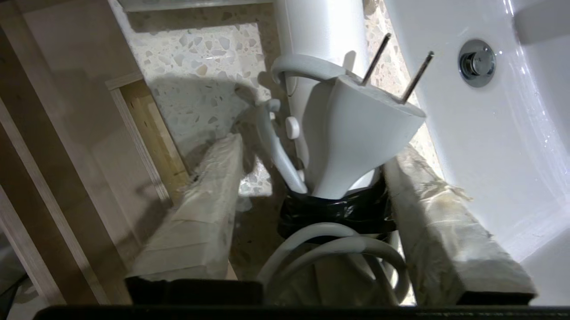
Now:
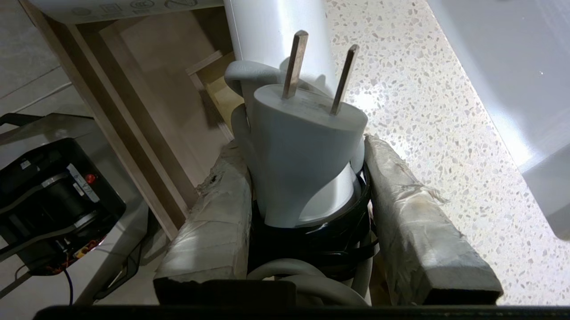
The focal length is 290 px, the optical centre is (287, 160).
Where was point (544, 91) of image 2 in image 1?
[507, 198]
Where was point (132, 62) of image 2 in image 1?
[28, 58]
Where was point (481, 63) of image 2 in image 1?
[450, 157]
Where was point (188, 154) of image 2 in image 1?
[94, 187]
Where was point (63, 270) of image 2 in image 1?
out of view
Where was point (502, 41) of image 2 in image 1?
[473, 135]
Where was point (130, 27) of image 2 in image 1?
[30, 13]
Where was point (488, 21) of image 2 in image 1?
[462, 110]
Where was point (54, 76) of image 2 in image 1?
out of view
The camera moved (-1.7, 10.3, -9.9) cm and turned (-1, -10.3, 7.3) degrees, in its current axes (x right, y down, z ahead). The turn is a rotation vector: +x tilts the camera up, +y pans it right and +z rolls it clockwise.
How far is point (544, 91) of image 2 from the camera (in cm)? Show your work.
In image 1: (507, 198)
Lens distortion: small
With the camera's turn undone = (507, 198) rotated by (1, 10.3, -7.3) degrees = (606, 162)
Disparity in y = 162 - 91 = 71 px
Pixels from centre = 162 - 160 = 2 px
Depth = (focal length × move down - pixels from centre × move ahead) / disparity = (290 × 10.3 - 2 × (-9.9)) / 71 = (2987 - (-19.8)) / 71 = 3006.8 / 71 = 42.3 cm
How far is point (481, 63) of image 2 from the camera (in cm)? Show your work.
In image 1: (450, 157)
Lens distortion: small
With the camera's turn undone = (450, 157) rotated by (1, 10.3, -7.3) degrees = (525, 124)
Disparity in y = 124 - 63 = 61 px
Pixels from centre = 124 - 160 = -36 px
Depth = (focal length × move down - pixels from centre × move ahead) / disparity = (290 × 10.3 - (-36) × (-9.9)) / 61 = (2987 - 356.4) / 61 = 2630.6 / 61 = 43.1 cm
